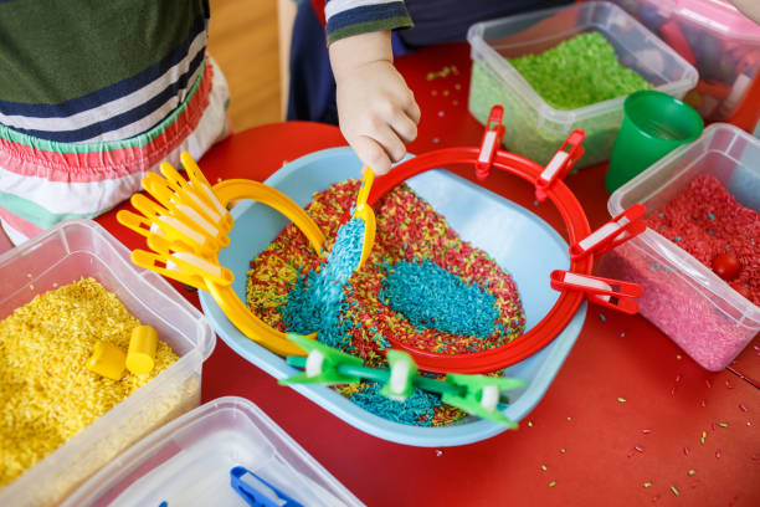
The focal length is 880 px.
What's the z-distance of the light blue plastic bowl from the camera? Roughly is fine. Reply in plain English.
79 centimetres.
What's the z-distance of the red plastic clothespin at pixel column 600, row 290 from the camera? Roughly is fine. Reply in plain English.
69 centimetres.
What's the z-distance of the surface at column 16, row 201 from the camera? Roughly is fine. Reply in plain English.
78 centimetres.
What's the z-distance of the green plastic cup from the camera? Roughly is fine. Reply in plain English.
84 centimetres.
